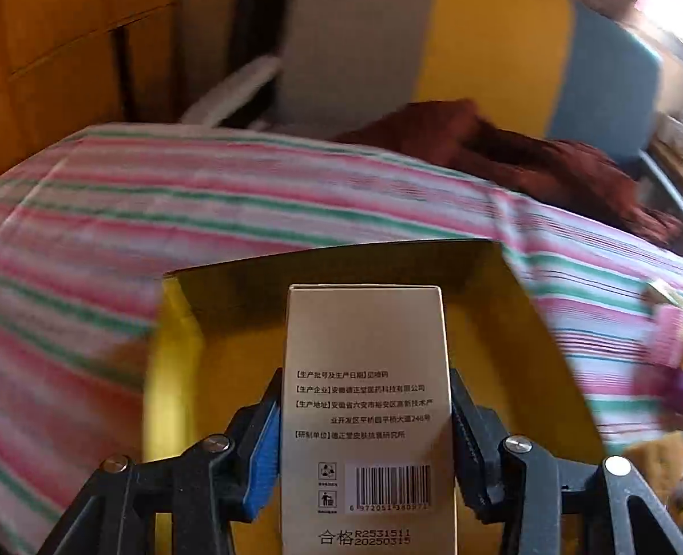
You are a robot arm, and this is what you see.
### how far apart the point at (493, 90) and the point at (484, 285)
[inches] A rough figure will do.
29 inches.

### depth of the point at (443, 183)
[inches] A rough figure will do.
17 inches.

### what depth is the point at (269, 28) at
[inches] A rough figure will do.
32 inches.

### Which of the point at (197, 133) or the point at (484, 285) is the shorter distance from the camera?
The point at (484, 285).

